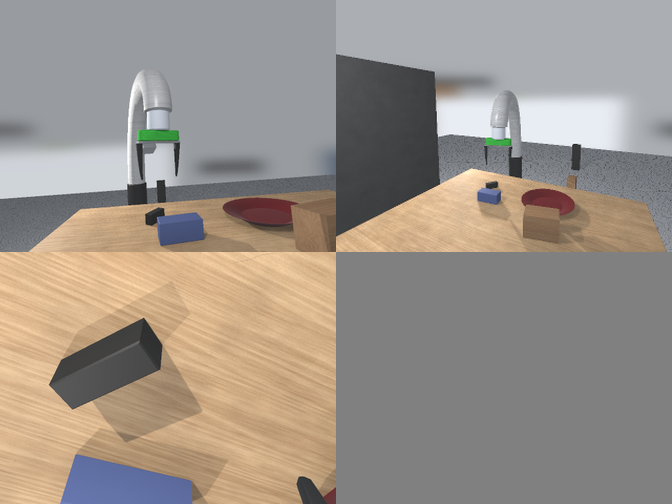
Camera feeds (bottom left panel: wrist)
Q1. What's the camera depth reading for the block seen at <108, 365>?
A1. 175 millimetres

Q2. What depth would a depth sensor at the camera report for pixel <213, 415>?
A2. 225 millimetres

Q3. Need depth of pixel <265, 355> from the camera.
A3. 198 millimetres

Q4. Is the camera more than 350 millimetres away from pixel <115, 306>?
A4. No

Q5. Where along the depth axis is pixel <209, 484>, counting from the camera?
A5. 266 millimetres

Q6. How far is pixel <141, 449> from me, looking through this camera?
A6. 246 millimetres

